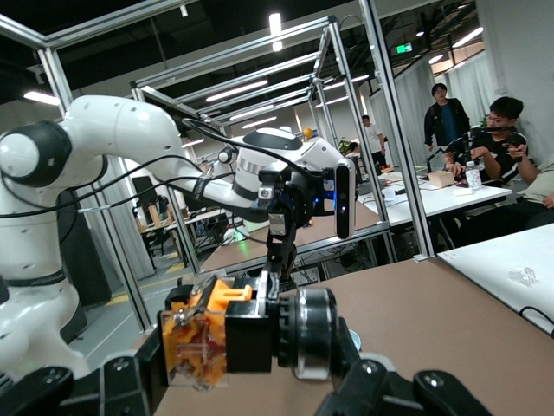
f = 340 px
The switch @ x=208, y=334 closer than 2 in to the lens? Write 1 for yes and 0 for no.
0
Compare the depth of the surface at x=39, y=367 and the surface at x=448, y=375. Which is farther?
surface at x=39, y=367
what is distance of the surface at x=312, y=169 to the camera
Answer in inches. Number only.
18.7
